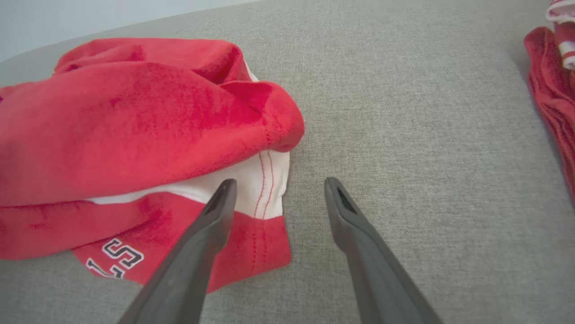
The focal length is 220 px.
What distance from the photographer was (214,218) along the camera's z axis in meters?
0.084

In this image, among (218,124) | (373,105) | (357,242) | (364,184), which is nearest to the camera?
(357,242)

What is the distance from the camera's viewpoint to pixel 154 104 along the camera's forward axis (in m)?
0.099

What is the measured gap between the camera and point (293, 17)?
0.774 ft

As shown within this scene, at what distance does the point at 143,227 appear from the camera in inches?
4.88

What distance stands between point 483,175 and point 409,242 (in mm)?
59

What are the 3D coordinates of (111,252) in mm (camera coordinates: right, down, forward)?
(-100, 41, 122)

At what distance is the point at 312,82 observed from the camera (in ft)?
0.564

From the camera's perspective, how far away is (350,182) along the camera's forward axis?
0.426ft

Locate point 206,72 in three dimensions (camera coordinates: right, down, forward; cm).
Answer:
(-4.4, -5.9, 12.0)

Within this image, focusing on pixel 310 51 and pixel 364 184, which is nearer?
pixel 364 184

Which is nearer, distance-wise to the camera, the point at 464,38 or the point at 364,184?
the point at 364,184

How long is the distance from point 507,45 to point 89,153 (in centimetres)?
29.4

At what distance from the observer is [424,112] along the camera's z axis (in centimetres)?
14.4

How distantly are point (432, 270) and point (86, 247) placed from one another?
0.189 meters

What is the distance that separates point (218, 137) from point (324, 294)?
0.302 ft

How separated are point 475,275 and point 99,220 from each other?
0.643ft

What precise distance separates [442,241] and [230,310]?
11.4 centimetres

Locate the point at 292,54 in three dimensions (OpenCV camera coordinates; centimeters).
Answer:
(0.4, -11.1, 19.5)

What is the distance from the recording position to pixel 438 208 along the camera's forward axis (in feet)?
0.382

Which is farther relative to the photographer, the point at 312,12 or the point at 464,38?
the point at 312,12

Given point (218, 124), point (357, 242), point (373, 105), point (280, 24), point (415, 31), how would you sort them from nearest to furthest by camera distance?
point (357, 242), point (218, 124), point (373, 105), point (415, 31), point (280, 24)

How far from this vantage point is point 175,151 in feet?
0.330
